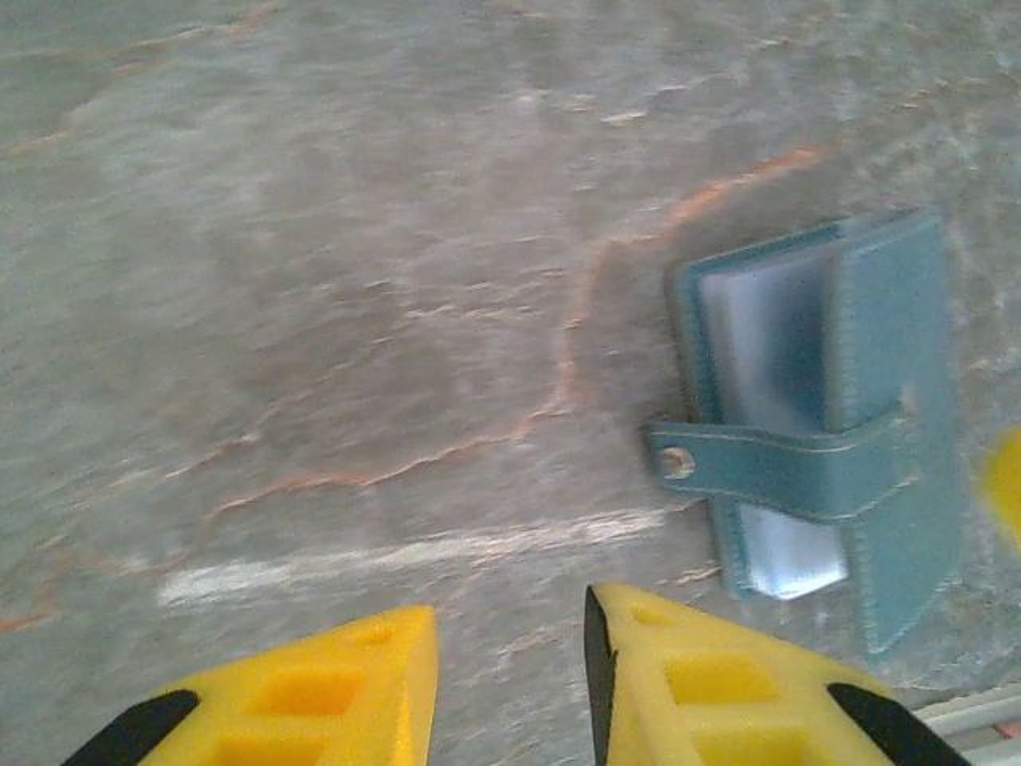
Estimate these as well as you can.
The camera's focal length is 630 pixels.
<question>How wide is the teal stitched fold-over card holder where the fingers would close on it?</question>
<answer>Around 3.2 inches across.</answer>
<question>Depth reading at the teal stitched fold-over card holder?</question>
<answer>I'd say 5.5 inches.</answer>
